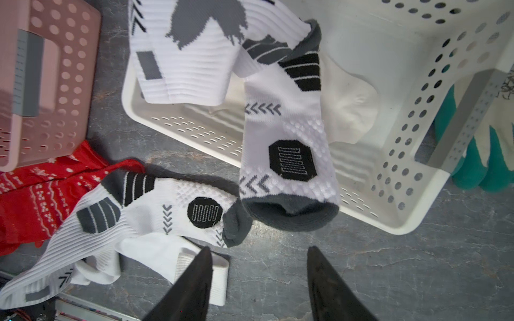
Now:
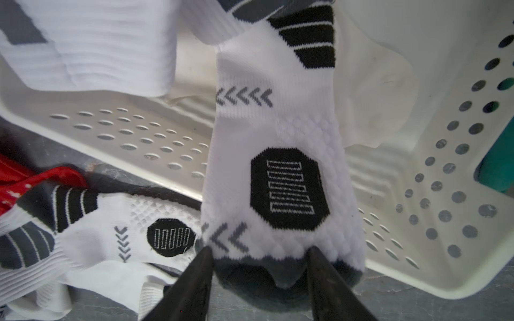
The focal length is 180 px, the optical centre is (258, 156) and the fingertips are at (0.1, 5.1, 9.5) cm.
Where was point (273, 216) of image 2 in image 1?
[283, 173]
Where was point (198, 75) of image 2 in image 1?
[232, 96]
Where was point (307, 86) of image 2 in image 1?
[303, 102]
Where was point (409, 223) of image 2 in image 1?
[378, 196]
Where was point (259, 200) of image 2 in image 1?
[275, 165]
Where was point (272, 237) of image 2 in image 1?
[283, 183]
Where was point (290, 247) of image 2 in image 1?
[294, 189]
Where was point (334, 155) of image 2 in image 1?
[320, 143]
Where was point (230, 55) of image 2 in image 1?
[253, 83]
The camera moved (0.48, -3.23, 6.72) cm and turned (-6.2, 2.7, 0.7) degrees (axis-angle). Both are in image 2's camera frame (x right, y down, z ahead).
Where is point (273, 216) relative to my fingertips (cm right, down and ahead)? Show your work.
Same point in image 1: (283, 173)
Lens distortion: small
Corrected for the turn = (283, 173) rotated by (6.2, -2.7, -0.7) degrees = (274, 153)
Parallax in y = 153 − 216 = -63 px
Pixels from centre = 153 − 156 = -3 px
Depth = (focal length × move down − pixels from centre × move ahead) ÷ parallax = (180 × (-3.23) − (-3) × 6.72) ÷ (-63) = (-581.4 − (-20.16)) ÷ (-63) = -561.24 ÷ (-63) = 8.9 cm
Right of the camera ≈ 0.8 cm
Down from the camera ≈ 2.8 cm
From the fingertips = (right, down, depth) − fingertips = (0.8, 2.8, 8.9) − (0.1, 5.1, 9.5) = (0.7, -2.3, -0.6) cm
Between the fingers? no
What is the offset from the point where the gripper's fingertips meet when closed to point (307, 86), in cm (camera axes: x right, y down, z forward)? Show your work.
Same point in image 1: (303, 102)
Lens distortion: small
Corrected for the turn = (303, 102) rotated by (6.2, -2.7, -0.7) degrees = (295, 80)
Parallax in x = 295 − 307 = -12 px
Pixels from centre = 295 − 258 = 37 px
Depth = (focal length × move right − pixels from centre × move ahead) ÷ parallax = (180 × 0.48 − 37 × 6.72) ÷ (-12) = (86.4 − 248.64) ÷ (-12) = -162.24 ÷ (-12) = 13.5 cm
Right of the camera ≈ 3.7 cm
Down from the camera ≈ -4.9 cm
From the fingertips = (right, down, depth) − fingertips = (3.7, -4.9, 13.5) − (0.1, 5.1, 9.5) = (3.6, -10.0, 4.0) cm
Between the fingers? no
